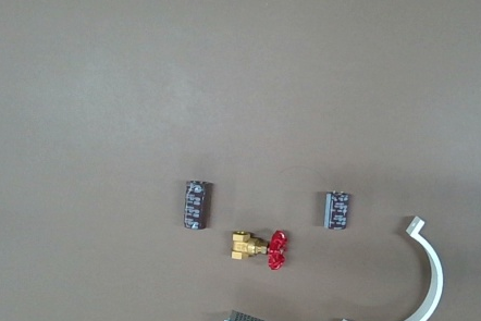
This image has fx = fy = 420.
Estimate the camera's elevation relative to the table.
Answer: around 57.0 cm
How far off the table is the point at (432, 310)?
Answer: around 2.5 cm
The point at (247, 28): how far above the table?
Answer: around 0.0 cm
